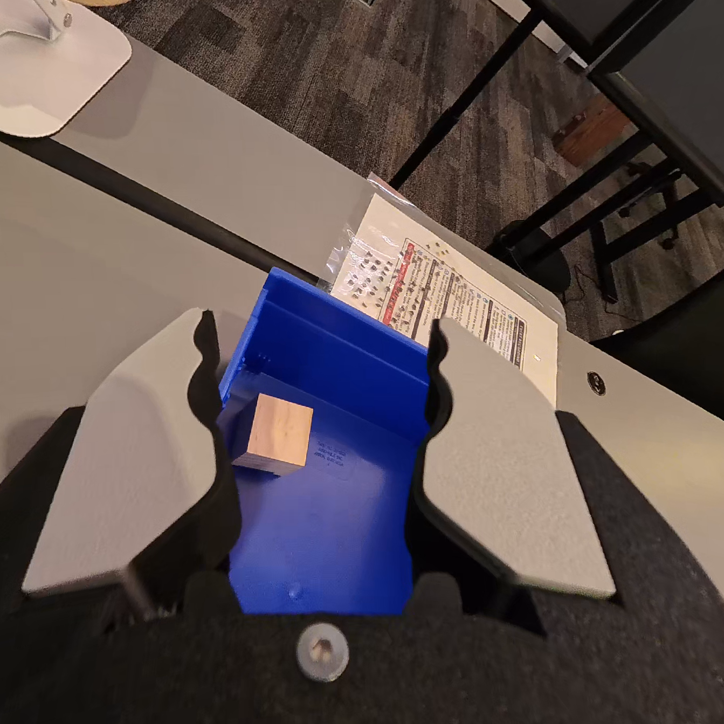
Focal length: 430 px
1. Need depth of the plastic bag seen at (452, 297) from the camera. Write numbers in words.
Forty-seven centimetres.
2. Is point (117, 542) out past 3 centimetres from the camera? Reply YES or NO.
YES.
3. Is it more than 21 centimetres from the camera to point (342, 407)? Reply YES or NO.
YES.
